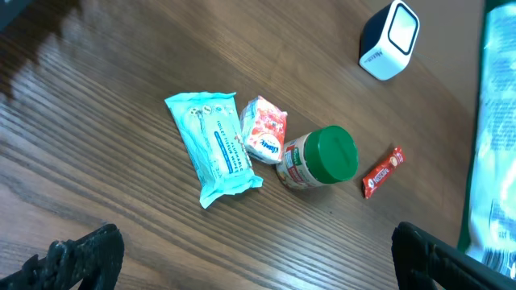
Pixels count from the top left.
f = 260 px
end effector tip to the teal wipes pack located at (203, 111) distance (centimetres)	21.0
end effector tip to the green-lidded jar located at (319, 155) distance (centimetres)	20.0
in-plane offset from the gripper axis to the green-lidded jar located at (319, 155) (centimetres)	6.6 to the right, 6.2 down
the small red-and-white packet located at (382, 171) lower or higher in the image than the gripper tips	higher
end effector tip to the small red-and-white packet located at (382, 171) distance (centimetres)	41.7
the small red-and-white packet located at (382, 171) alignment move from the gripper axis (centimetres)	21.5 to the right, 16.7 down
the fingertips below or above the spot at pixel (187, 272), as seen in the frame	above
